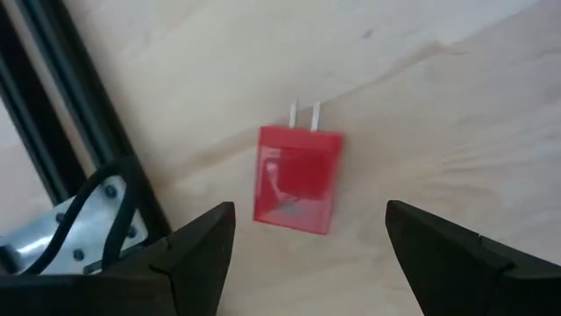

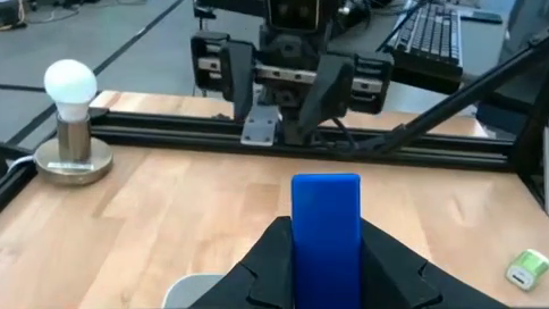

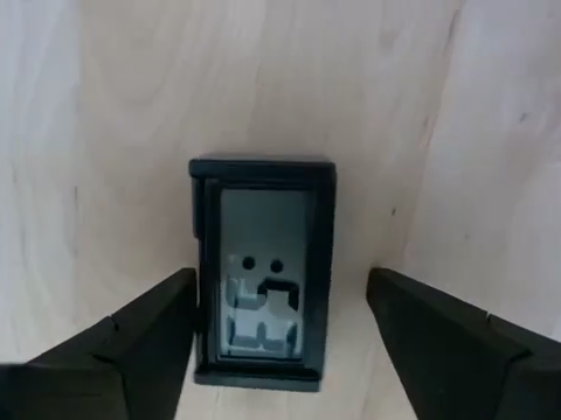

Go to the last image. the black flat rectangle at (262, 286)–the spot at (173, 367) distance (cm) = 2.7
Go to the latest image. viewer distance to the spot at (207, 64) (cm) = 8.1
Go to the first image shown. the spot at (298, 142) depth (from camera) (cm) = 17.5
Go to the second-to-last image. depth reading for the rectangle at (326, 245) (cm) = 9.0
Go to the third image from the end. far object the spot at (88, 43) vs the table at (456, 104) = spot at (88, 43)
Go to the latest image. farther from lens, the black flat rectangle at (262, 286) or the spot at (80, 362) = black flat rectangle at (262, 286)
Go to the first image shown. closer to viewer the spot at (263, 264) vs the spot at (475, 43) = spot at (475, 43)
